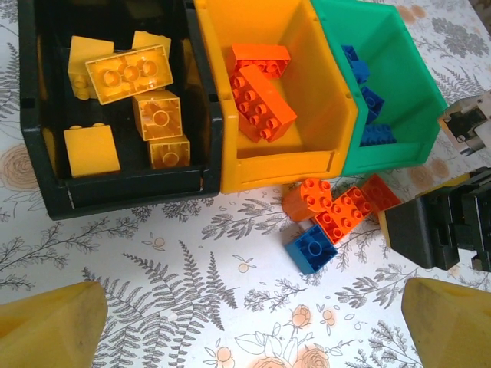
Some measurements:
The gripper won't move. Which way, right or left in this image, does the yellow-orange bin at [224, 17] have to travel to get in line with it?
right

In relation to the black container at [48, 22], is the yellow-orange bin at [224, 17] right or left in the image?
right

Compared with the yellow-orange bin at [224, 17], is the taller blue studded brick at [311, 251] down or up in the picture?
down

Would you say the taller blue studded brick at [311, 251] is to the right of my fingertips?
Yes

